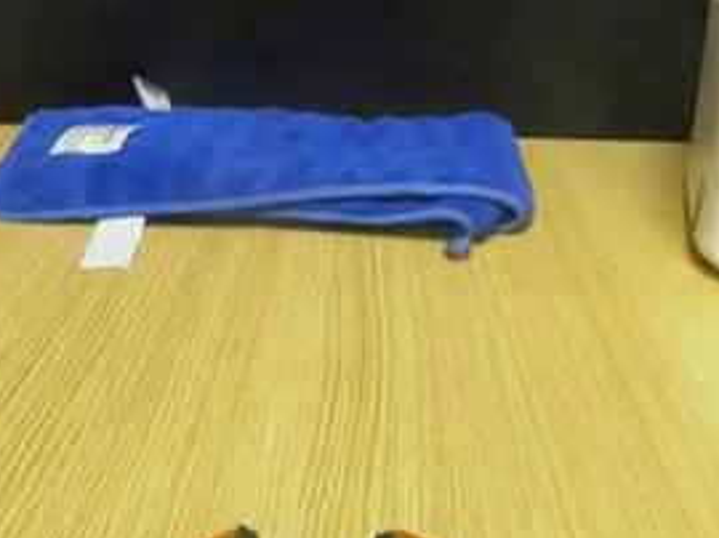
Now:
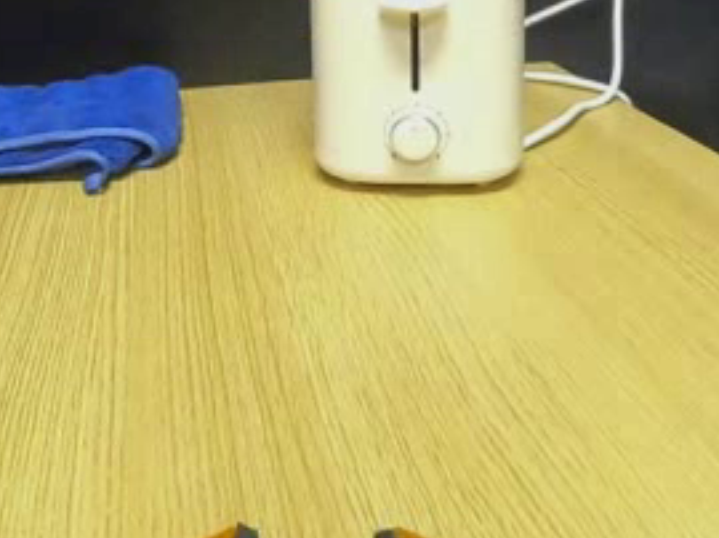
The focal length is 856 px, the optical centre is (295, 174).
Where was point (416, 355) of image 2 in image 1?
out of view
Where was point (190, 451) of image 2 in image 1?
out of view
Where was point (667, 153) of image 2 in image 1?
out of view
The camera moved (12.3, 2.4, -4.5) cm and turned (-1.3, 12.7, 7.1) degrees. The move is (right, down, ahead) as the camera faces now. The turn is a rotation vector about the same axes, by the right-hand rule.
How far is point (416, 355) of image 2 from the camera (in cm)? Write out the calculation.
In image 1: out of view, so can't triangulate
Depth ≈ 34.4 cm
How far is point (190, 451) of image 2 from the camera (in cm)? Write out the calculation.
In image 1: out of view, so can't triangulate
Depth ≈ 28.7 cm
